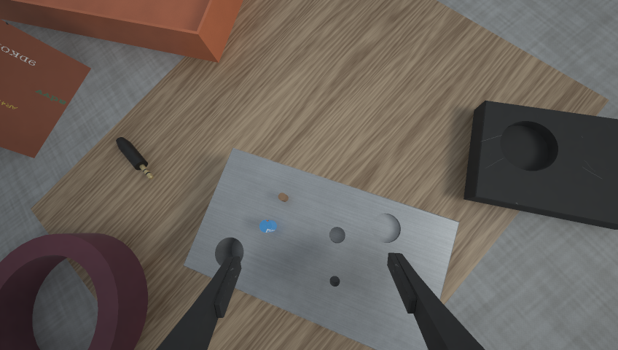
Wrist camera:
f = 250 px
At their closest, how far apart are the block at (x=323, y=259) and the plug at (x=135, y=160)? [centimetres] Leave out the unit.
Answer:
6.5
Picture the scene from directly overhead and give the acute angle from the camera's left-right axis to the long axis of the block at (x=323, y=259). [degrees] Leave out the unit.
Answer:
20
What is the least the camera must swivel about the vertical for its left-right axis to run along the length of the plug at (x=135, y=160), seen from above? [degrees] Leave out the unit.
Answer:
45
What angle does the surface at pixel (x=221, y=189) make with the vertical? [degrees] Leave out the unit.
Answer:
90
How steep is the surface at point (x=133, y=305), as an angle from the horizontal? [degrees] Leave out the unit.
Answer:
90
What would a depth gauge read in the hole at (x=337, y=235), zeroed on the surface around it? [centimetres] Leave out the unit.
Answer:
0.7
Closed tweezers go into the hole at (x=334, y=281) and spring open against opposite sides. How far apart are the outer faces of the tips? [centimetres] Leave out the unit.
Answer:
0.5
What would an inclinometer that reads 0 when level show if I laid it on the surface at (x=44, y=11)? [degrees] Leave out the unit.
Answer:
90
